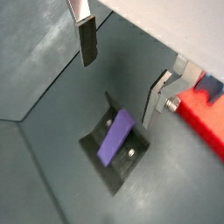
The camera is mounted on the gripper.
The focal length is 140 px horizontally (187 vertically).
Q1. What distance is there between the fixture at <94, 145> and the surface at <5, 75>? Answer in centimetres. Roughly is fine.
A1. 28 centimetres

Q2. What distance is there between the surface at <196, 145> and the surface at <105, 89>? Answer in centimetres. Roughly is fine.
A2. 24 centimetres

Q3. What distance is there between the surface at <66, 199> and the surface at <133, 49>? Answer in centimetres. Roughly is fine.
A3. 34 centimetres

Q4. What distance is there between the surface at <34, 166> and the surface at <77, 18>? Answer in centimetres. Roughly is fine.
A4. 32 centimetres

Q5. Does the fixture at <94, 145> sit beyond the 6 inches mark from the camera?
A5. Yes

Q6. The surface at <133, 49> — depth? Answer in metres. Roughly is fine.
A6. Maybe 0.38 metres.

